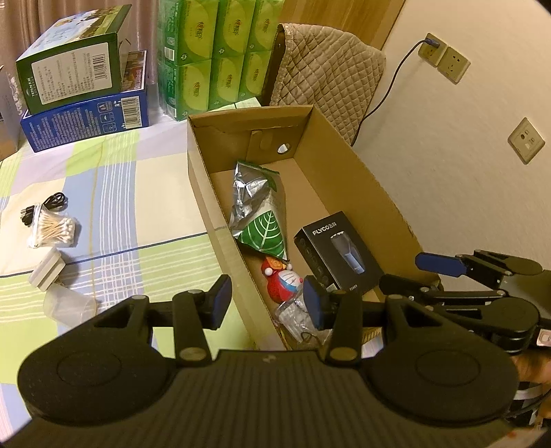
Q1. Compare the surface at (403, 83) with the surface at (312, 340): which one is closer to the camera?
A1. surface at (312, 340)

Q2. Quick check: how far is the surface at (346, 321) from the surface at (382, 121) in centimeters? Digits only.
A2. 91.6

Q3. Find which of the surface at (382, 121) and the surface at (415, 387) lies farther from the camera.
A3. surface at (382, 121)

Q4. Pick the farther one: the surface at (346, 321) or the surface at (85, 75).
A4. surface at (85, 75)

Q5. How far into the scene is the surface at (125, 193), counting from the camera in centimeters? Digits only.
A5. 38.1

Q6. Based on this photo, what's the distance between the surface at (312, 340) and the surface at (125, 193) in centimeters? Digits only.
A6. 36.2

